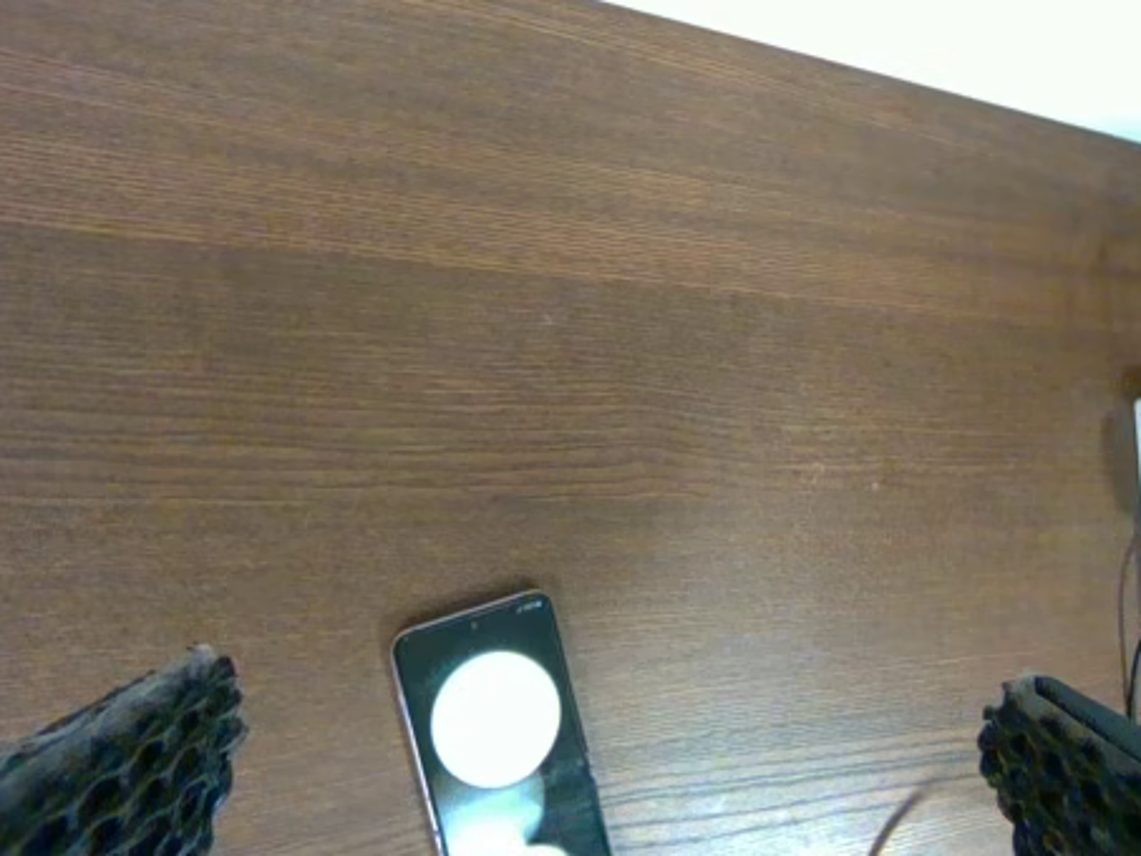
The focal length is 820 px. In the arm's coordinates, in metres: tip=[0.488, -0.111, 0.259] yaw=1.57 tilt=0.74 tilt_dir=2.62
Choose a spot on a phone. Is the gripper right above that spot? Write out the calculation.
Phone: at (482, 670)
Where the gripper would land: (355, 603)
Error right in the picture ≈ 0.053 m
Error up in the picture ≈ -0.028 m
Picture right, in the arm's axes = (cos(yaw), sin(yaw)) = (cos(1.57), sin(1.57)) = (0.001, 1.000)
Picture up, in the arm's axes = (-sin(yaw), cos(yaw)) = (-1.000, 0.001)
Move = error right * picture right + error up * picture up = 0.053 * (0.001, 1.000) + (-0.028) * (-1.000, 0.001) = (0.028, 0.053) m
Target = tip + move = (0.488, -0.111) + (0.028, 0.053) = (0.516, -0.058) m
Distance to move = sqrt(0.028^2 + 0.053^2) = 0.060 m
Lined up (within 0.02 m)? 0.060 >= 0.02, so no
